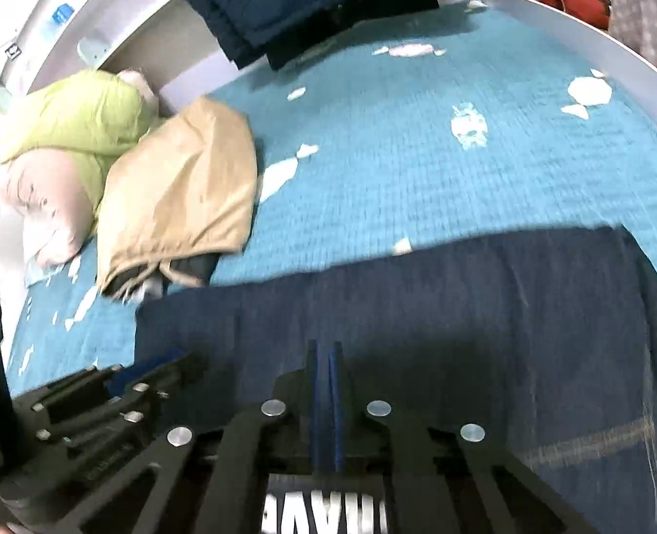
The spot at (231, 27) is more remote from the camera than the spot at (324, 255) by 16 cm.
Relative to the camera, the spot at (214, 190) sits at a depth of 38 cm.
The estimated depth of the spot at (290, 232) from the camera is 37 cm.
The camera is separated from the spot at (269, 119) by 59 cm.
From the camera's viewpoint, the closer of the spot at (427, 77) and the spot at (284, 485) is the spot at (284, 485).
